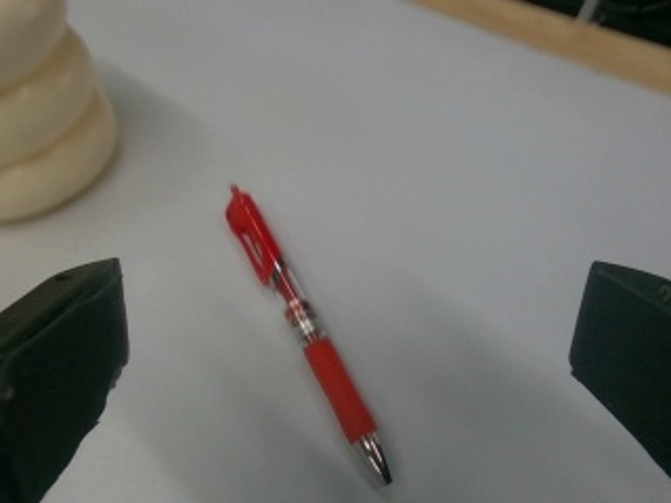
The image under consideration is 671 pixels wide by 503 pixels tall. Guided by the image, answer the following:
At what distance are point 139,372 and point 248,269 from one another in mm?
63

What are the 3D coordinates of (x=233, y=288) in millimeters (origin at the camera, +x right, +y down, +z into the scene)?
(-45, 16, 199)

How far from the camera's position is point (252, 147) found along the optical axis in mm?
252

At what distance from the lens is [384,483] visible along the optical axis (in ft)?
0.504

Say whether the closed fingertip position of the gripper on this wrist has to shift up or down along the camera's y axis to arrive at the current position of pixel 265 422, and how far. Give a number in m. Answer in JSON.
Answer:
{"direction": "down", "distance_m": 0.057}

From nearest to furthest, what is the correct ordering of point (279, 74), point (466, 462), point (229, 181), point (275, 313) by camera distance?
point (466, 462) < point (275, 313) < point (229, 181) < point (279, 74)

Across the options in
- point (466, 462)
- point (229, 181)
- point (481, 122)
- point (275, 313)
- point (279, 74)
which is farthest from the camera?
point (279, 74)

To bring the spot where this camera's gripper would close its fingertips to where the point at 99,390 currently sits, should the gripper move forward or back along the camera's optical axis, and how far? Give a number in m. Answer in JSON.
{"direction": "back", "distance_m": 0.039}

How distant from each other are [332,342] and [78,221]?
0.456 feet

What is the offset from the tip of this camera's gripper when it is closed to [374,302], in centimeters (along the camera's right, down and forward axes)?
(1.6, 1.6, 8.6)

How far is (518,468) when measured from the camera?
163 millimetres

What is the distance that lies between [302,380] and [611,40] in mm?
363

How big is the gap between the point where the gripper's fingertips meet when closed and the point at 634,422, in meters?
0.064

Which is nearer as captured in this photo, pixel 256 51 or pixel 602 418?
pixel 602 418

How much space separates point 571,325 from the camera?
0.197 metres

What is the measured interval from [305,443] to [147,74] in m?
0.251

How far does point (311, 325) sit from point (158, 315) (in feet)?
0.219

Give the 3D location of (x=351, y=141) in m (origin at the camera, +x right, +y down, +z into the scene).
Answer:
(0.008, -0.062, 0.258)

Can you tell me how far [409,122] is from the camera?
0.885 feet

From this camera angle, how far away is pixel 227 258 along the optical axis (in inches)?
8.19

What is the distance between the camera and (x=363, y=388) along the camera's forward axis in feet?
0.578

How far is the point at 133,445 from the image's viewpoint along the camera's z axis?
15.9 centimetres

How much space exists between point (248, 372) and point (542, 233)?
5.96 inches

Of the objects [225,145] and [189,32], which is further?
[189,32]

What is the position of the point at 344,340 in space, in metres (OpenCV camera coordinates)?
(0.004, 0.036, 0.187)

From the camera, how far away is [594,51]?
356 millimetres

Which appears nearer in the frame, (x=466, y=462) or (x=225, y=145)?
(x=466, y=462)
